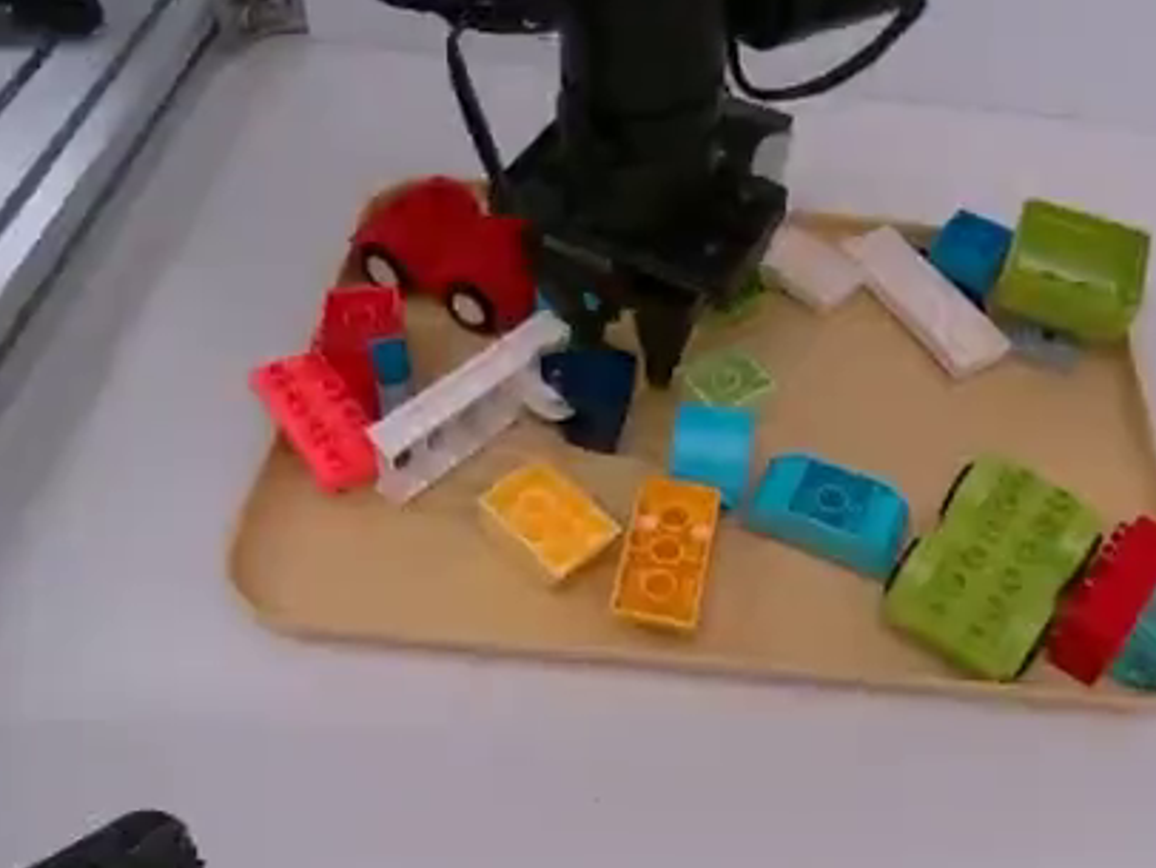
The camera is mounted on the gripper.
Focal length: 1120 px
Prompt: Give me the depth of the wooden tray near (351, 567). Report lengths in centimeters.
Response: approx. 43.4 cm

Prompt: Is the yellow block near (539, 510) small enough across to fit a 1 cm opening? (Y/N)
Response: N

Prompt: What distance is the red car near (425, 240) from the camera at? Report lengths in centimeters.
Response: approx. 51.3 cm

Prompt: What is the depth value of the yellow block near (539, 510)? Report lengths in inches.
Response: approx. 17.0 in

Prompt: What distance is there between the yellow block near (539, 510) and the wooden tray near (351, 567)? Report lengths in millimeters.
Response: approx. 77 mm

